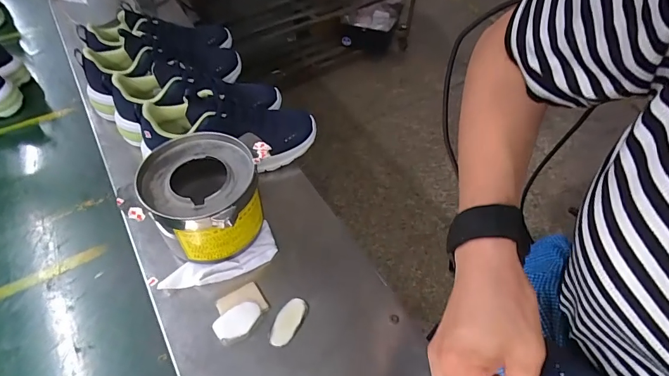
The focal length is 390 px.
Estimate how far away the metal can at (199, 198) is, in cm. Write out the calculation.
Edges: (200, 132), (201, 263)
True size ≈ 17.6 cm
Apparent size = √((201 − 200)² + (263 − 132)²) = 131 px
Distance = focal length × true size ÷ apparent size = 390 × 17.6 ÷ 131 = 52.4 cm
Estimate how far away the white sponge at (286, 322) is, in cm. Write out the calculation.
Edges: (300, 298), (274, 346)
True size ≈ 6.7 cm
Apparent size = √((300 − 274)² + (346 − 298)²) = 55 px
Distance = focal length × true size ÷ apparent size = 390 × 6.7 ÷ 55 = 47.5 cm
